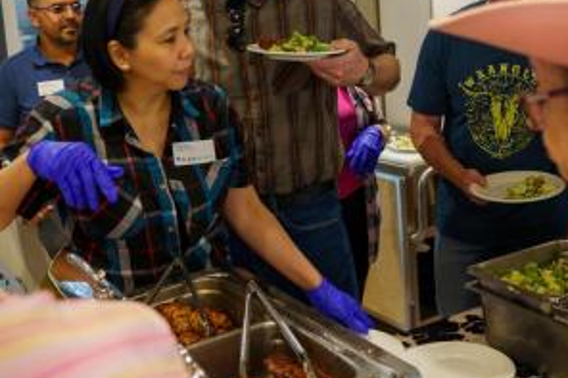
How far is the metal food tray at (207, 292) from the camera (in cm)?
169.7
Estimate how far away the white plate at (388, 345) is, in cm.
149.4
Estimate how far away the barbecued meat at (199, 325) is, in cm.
157.9
